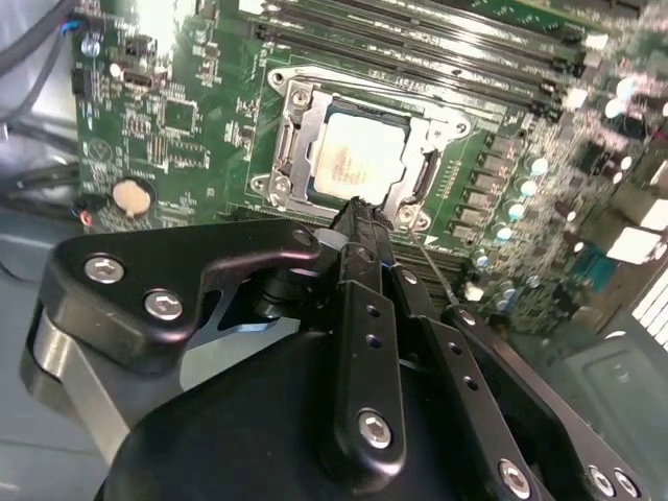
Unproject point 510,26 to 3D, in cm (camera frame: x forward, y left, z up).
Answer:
(18.3, -8.0, 9.9)

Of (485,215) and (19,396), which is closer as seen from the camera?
(19,396)

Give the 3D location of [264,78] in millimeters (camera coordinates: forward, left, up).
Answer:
(198, 32, 81)

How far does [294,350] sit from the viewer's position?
0.079 meters

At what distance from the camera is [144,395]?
0.213 ft

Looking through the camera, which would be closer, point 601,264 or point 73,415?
point 73,415

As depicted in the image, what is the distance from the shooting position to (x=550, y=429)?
0.089 meters

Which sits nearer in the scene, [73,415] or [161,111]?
[73,415]

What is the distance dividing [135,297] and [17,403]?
13.0 cm

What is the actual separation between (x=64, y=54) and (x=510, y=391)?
0.245 m

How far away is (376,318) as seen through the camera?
90 mm

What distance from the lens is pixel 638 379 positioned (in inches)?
7.78

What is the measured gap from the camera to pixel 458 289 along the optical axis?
25.1cm

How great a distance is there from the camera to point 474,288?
24.0cm

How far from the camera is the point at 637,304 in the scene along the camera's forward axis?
8.65 inches

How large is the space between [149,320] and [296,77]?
0.519ft

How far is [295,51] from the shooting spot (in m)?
0.191

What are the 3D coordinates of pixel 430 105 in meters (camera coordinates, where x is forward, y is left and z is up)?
(0.202, -0.048, 0.070)

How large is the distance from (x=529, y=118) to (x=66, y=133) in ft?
0.810

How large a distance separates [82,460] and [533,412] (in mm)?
143

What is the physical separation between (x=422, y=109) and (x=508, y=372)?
0.142m

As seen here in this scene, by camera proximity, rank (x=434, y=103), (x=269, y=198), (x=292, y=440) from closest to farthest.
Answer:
(x=292, y=440) < (x=434, y=103) < (x=269, y=198)

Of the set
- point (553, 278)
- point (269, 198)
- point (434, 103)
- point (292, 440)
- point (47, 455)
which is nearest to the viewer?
point (292, 440)
